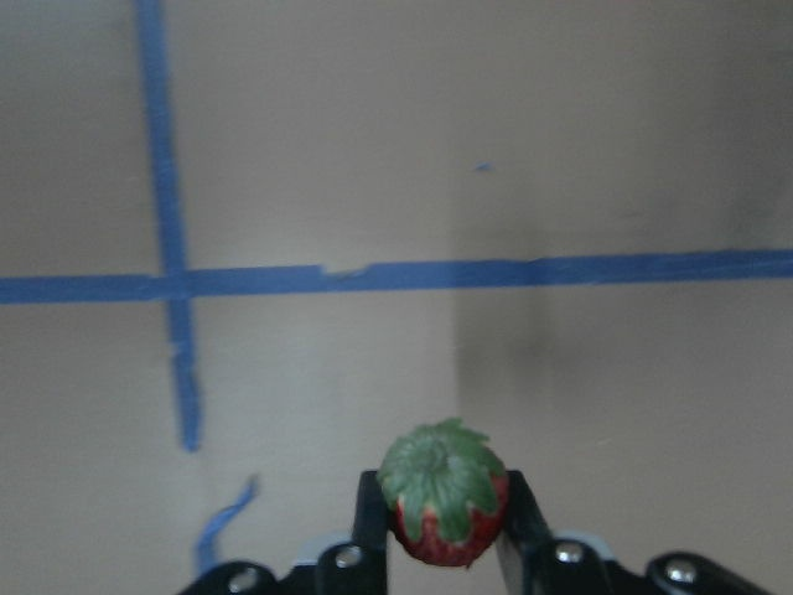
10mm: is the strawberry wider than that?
yes
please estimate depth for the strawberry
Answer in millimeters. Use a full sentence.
The camera sees the strawberry at a depth of 125mm.
